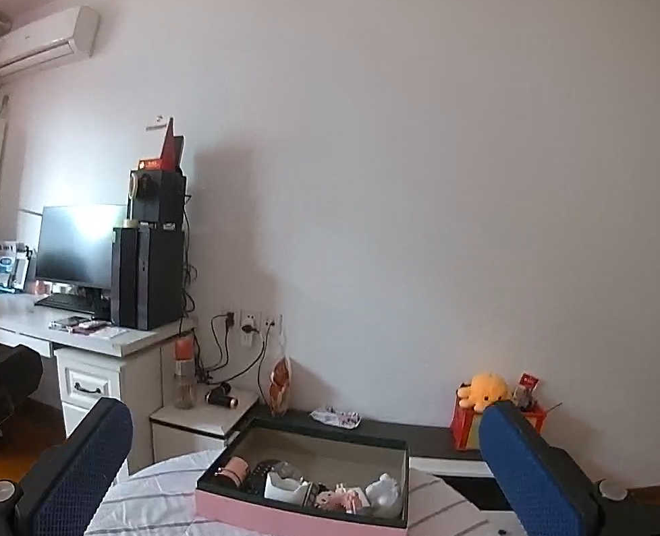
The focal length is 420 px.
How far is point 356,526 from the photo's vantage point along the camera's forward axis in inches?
17.15

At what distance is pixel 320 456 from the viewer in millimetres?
672

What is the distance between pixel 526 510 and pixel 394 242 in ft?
4.91

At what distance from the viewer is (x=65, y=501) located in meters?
0.07

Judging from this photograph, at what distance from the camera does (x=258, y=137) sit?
1.63 m

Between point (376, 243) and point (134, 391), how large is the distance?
3.342 feet

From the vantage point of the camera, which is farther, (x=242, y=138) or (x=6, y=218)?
(x=6, y=218)

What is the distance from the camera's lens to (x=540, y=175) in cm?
148.1

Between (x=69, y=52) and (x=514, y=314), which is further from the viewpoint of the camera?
(x=69, y=52)

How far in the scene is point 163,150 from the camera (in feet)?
4.62

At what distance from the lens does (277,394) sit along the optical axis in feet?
5.02

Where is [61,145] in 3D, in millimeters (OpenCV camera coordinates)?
(-1387, -662, 1778)

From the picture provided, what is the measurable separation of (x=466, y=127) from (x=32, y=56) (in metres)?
2.27

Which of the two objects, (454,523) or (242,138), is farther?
(242,138)

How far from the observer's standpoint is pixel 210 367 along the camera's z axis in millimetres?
1651

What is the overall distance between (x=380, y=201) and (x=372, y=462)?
3.575 feet

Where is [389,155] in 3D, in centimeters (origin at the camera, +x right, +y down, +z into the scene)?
(23.3, -43.5, 156.1)

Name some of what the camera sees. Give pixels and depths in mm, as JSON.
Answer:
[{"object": "pink box", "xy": [304, 525], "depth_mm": 446}, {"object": "white mug", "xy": [285, 488], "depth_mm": 484}, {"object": "white figurine", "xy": [383, 489], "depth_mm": 515}, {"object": "pink roll", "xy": [233, 472], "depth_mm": 514}]
